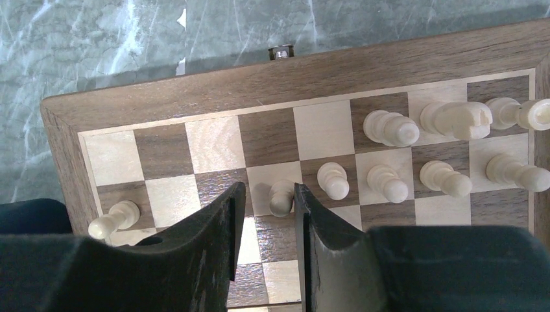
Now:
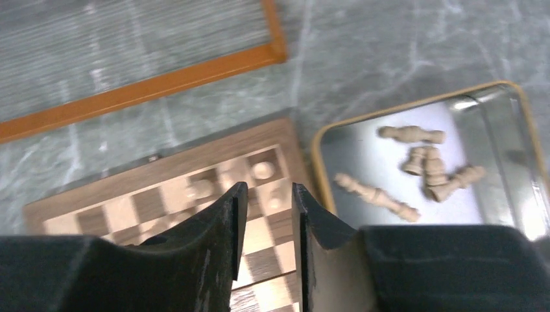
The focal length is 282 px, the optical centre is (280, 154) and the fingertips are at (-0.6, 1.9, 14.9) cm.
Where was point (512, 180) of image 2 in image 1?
out of view
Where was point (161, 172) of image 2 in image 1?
[296, 83]
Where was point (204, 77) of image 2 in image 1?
out of view
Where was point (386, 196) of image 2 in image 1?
out of view
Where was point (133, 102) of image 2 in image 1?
out of view
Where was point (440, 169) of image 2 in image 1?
out of view
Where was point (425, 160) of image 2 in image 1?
out of view
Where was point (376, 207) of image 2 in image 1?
out of view
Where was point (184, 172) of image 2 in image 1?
[343, 90]
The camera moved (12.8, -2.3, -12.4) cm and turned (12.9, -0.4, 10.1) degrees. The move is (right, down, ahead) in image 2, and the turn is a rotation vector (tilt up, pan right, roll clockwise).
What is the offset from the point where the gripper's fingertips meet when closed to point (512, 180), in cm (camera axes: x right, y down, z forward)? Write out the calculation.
Same point in image 1: out of view, so can't triangulate
Depth by eye ≈ 27.3 cm
Right of the camera ≈ 22.8 cm
Down from the camera ≈ 2.5 cm
From the fingertips = (right, down, depth) − fingertips = (22.8, 2.5, 27.3) − (-0.6, 1.9, 14.9) = (23.4, 0.6, 12.4) cm
Would closing now pinch that exact spot? no
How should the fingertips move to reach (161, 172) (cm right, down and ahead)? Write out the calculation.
Same point in image 1: (296, 83)
Lens distortion: small
Corrected for the turn = (296, 83) rotated by (-12.9, 0.4, -10.1) degrees = (291, 146)
Shift in x = 291 − 161 = 130 px
Pixels from centre = 291 − 280 = 11 px
Depth = (focal length × move right − pixels from centre × move ahead) / shift = (282 × 12.8 − 11 × (-12.4)) / 130 = (3609.6 − (-136.4)) / 130 = 3746 / 130 = 28.8 cm
Right of the camera = (x − centre x) × depth / focal length = (161 − 280) × 28.8 / 282 = -12.2 cm
Down from the camera = (y − centre y) × depth / focal length = (172 − 154) × 28.8 / 282 = 1.8 cm
From the fingertips = (right, down, depth) − fingertips = (-12.2, 1.8, 28.8) − (-0.6, 1.9, 14.9) = (-11.6, -0.1, 13.9) cm
Would closing now pinch that exact spot? no
